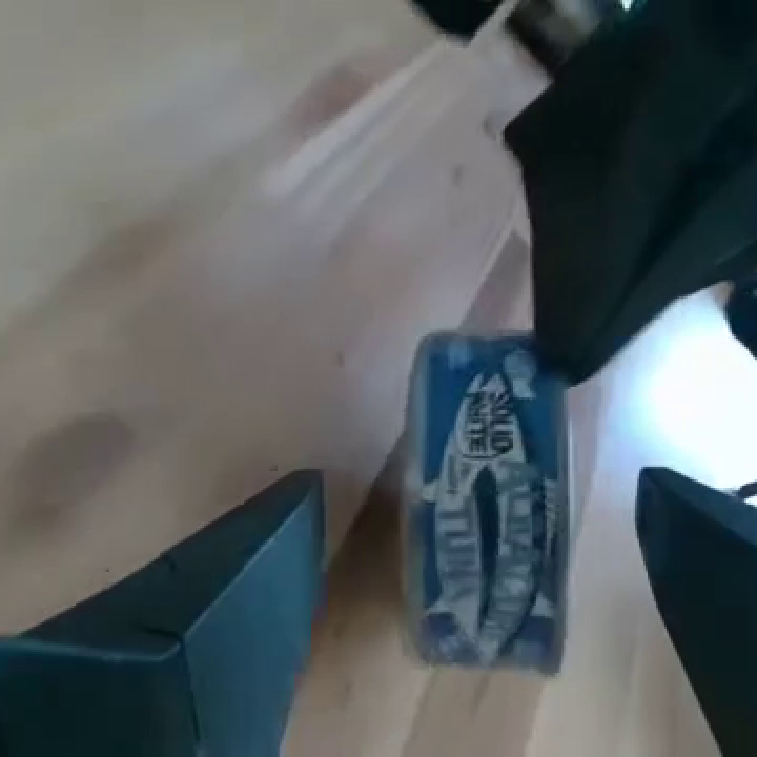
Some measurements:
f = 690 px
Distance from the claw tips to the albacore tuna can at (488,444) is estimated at 1.1 in.
